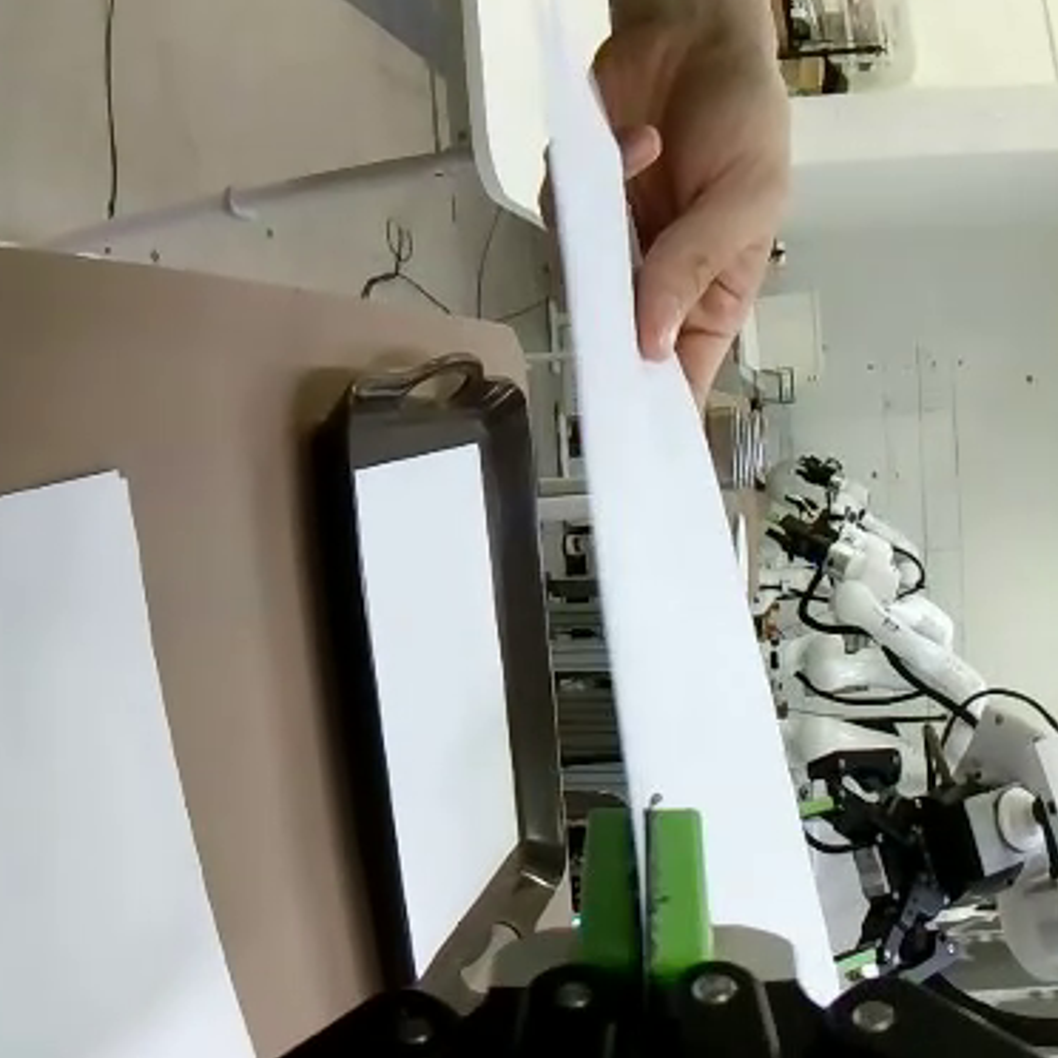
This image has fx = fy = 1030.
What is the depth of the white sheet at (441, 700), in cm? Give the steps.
True span ≈ 28.8 cm
Opposite edges: (415, 458), (464, 913)
Span in pixels = sqrt((464 - 415)^2 + (913 - 458)^2) = 458 px
Depth = focal length * true span / span in pixels = 1030 * 28.8 / 458 = 64.8 cm
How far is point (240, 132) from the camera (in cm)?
183.9
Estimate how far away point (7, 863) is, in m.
0.280
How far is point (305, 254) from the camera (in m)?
2.084
